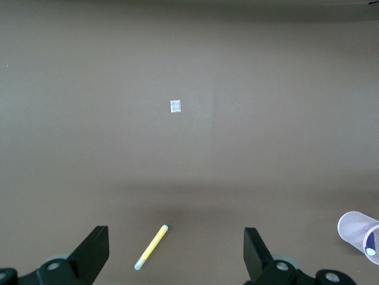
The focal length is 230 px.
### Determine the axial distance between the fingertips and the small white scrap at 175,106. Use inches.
16.1 inches

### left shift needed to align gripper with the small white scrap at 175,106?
yes

